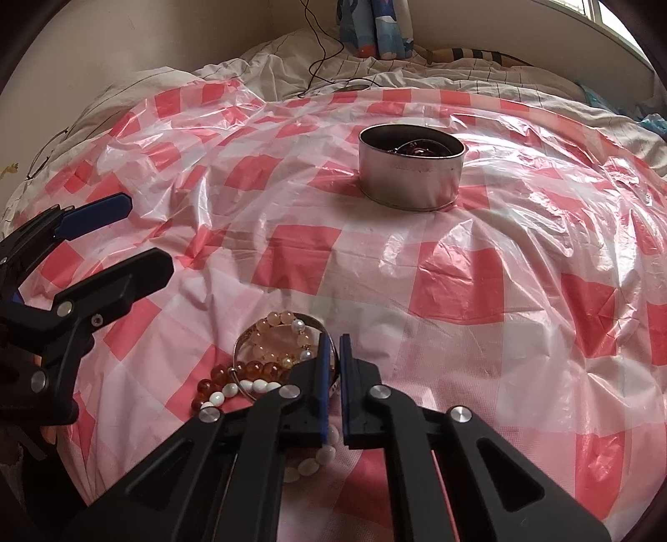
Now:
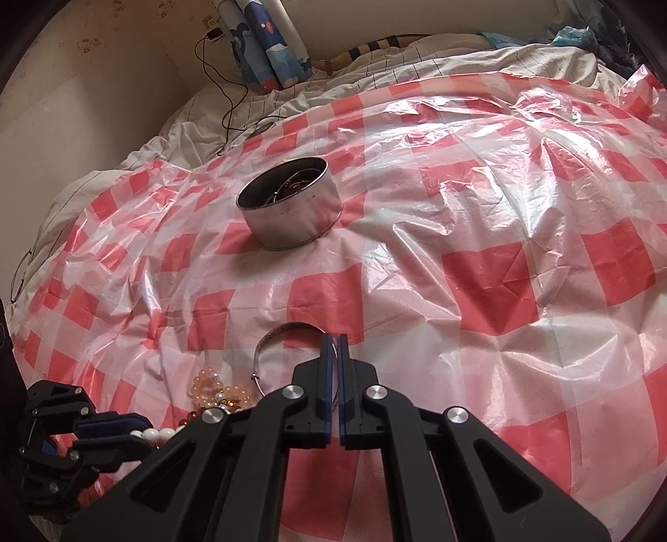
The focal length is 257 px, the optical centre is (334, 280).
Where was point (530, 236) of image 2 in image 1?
[619, 285]
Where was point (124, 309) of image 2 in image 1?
[159, 215]
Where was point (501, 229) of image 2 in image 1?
[603, 270]
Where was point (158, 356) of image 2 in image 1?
[201, 279]
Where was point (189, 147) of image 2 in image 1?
[268, 80]
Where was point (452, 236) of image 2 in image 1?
[571, 259]
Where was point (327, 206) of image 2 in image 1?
[451, 184]
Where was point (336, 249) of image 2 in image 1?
[468, 227]
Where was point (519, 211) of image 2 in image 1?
[614, 262]
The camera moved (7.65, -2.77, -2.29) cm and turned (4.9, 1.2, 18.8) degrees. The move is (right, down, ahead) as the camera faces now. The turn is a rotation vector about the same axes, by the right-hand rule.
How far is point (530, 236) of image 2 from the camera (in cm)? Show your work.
Same point in image 1: (619, 285)
Lens distortion: too large to triangulate
Depth by eye ≈ 12.8 cm
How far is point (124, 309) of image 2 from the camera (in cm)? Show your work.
Same point in image 1: (159, 215)
Lens distortion: too large to triangulate
Depth by eye ≈ 30.2 cm
